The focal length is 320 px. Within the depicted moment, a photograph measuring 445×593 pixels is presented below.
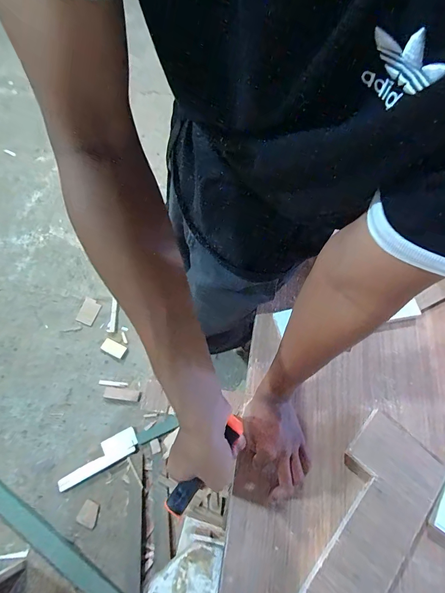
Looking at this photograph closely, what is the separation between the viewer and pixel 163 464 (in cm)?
108.7

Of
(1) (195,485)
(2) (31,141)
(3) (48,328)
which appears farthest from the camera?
(2) (31,141)

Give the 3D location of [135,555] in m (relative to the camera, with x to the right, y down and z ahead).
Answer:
(-0.268, 0.799, 0.980)

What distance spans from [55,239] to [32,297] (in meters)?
0.294

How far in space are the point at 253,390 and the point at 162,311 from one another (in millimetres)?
292

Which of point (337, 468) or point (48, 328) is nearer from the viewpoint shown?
point (337, 468)

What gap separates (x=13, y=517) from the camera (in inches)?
39.74

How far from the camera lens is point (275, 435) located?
0.436 metres

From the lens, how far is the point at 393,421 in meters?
0.498

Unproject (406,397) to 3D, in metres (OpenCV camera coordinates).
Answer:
(0.303, 0.167, 0.522)

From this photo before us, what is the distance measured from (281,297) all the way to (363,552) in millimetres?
379

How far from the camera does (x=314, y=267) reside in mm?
297

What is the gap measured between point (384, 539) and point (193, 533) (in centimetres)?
68.3

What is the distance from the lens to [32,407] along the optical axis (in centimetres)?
114.7

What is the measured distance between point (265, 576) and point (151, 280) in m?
0.423

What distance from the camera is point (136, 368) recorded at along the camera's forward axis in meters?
1.240

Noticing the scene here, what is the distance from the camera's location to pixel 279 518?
44.1cm

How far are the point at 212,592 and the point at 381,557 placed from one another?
0.739 ft

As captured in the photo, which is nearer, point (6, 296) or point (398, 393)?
point (398, 393)

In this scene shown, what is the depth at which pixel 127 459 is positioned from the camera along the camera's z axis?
109.1 centimetres

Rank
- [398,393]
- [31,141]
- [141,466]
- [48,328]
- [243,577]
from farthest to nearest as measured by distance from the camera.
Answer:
[31,141]
[48,328]
[141,466]
[398,393]
[243,577]

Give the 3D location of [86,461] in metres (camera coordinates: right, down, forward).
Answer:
(-0.465, 0.563, 1.082)

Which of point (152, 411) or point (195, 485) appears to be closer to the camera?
point (195, 485)
